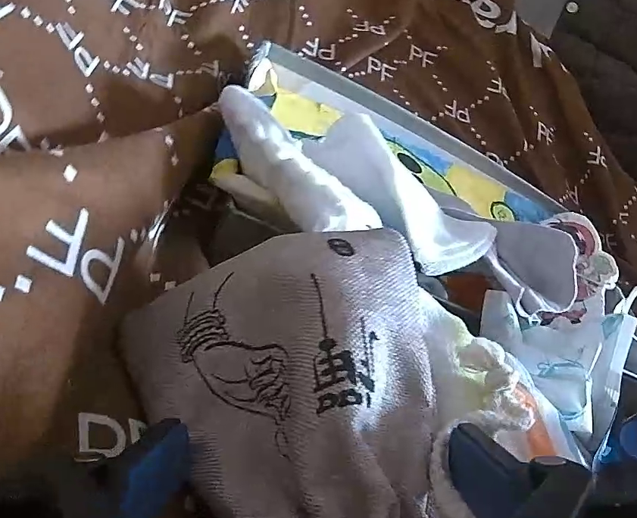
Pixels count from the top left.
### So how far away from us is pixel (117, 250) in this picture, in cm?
approx. 17.1 centimeters

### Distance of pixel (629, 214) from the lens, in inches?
approx. 24.1 inches

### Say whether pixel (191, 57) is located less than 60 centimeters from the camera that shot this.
yes

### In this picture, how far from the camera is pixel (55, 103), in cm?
approx. 20.9 centimeters

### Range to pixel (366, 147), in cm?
approx. 27.1 centimeters

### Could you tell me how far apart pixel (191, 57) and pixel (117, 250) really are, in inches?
approx. 10.5 inches

